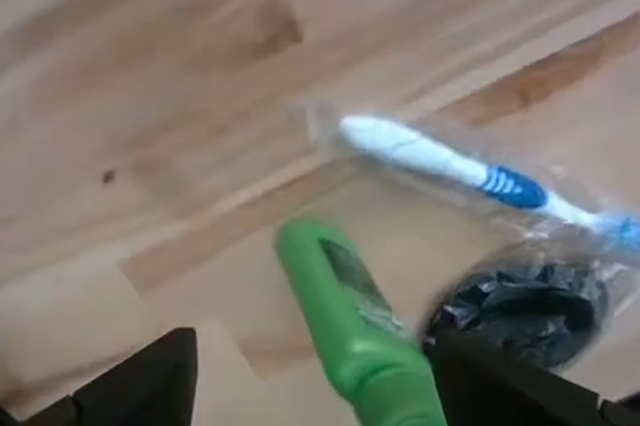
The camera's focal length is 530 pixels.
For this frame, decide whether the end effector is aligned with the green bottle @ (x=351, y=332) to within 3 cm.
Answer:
Yes.
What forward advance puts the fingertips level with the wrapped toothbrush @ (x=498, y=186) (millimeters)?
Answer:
105 mm.
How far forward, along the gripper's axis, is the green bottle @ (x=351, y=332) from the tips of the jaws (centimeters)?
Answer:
3.7 cm.
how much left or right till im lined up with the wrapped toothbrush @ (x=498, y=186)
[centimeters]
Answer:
Right by 8.0 cm.
